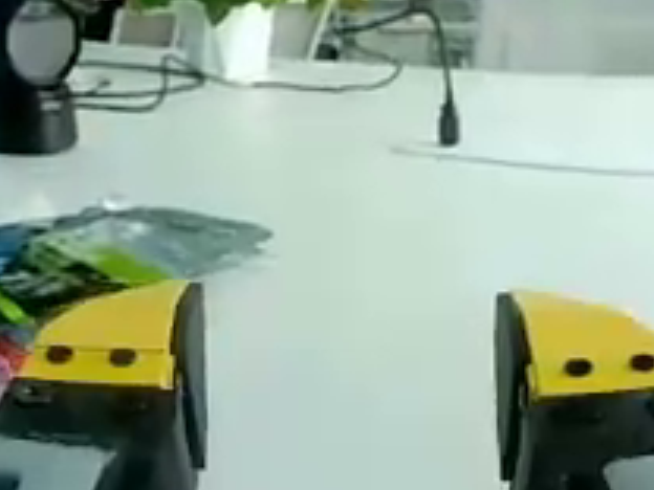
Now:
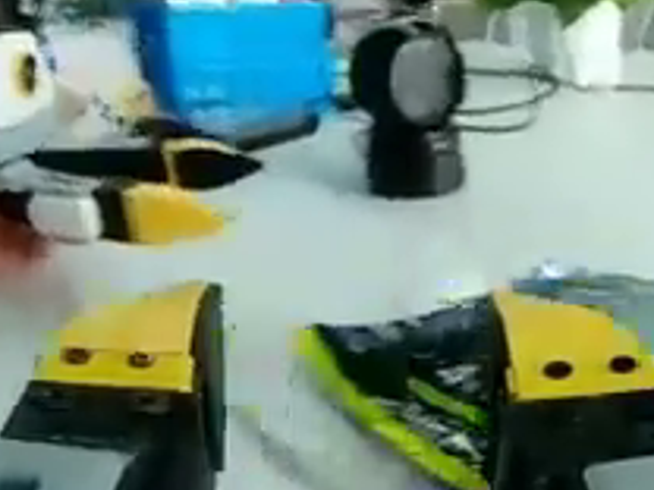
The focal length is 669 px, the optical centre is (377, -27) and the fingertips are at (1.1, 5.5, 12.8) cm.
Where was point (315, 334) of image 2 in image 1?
out of view
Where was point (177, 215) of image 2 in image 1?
out of view
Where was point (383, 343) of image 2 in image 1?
out of view
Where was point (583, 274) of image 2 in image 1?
[138, 209]
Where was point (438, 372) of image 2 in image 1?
out of view
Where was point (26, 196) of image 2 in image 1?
out of view
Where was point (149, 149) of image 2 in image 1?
out of view
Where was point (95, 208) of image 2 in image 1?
out of view
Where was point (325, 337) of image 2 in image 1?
out of view
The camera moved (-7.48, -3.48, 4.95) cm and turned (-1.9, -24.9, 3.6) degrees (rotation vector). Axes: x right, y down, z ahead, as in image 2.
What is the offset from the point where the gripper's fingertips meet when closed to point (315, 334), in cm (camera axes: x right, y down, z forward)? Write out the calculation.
In image 1: out of view, so can't triangulate
Depth ≈ 24.6 cm
Right of the camera ≈ -2.5 cm
Down from the camera ≈ 14.9 cm
Offset = (right, down, depth) - fingertips = (-2.5, 14.9, 24.6) - (1.1, 5.5, 12.8) = (-3.6, 9.4, 11.8) cm
Between the fingers? no
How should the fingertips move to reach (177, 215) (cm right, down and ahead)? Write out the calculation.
In image 1: out of view, so can't triangulate
Depth ≈ 27.4 cm
Right of the camera ≈ -8.9 cm
Down from the camera ≈ 10.8 cm
Offset = (right, down, depth) - fingertips = (-8.9, 10.8, 27.4) - (1.1, 5.5, 12.8) = (-10.0, 5.3, 14.6) cm
Between the fingers? no
